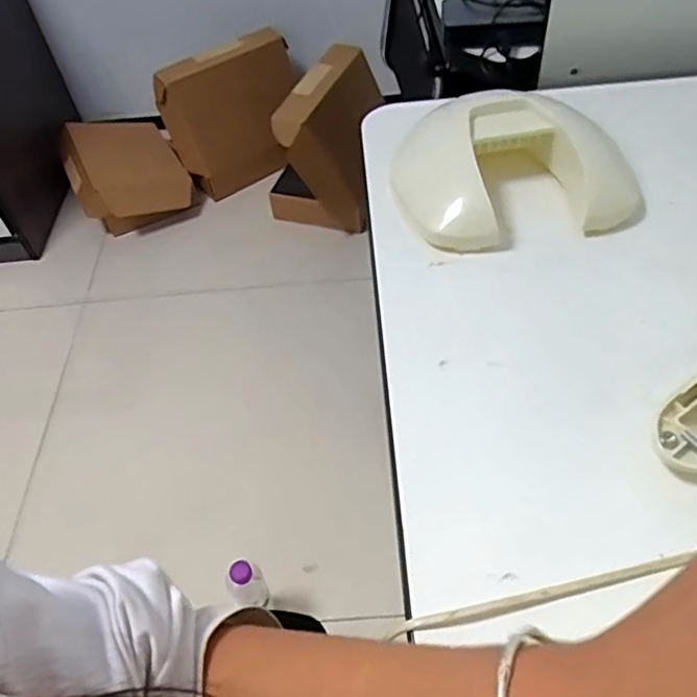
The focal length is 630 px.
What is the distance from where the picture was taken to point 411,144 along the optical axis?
555 mm

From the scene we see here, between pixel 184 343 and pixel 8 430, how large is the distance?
0.645m

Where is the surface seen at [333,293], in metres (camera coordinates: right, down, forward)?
(-0.037, -0.135, 1.553)

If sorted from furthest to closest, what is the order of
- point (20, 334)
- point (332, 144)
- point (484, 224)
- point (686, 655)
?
point (20, 334) → point (332, 144) → point (484, 224) → point (686, 655)

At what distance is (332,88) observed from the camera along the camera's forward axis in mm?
1446

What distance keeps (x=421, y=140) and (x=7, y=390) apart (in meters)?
1.579

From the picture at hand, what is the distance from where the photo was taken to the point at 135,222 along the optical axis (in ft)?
5.312

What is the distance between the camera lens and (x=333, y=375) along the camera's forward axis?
1.682 meters

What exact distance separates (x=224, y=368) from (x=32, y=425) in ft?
2.026

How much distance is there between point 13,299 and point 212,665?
149.3 centimetres

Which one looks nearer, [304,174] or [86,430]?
[304,174]

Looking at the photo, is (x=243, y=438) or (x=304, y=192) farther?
(x=243, y=438)

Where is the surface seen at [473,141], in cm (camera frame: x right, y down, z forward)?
(10.2, -16.9, 51.6)

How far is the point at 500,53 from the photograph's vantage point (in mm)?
698

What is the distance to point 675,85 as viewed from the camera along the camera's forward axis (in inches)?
24.27

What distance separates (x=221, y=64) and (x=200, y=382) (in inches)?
32.29

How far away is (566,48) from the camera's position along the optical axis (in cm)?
66.4

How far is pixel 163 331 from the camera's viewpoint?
62.92 inches

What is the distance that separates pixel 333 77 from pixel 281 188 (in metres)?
0.291

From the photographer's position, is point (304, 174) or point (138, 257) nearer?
point (304, 174)

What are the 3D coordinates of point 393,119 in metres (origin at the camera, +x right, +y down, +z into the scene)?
(0.044, -0.222, 0.612)

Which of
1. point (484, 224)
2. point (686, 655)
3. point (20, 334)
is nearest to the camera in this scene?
point (686, 655)

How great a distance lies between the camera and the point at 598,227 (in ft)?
1.637
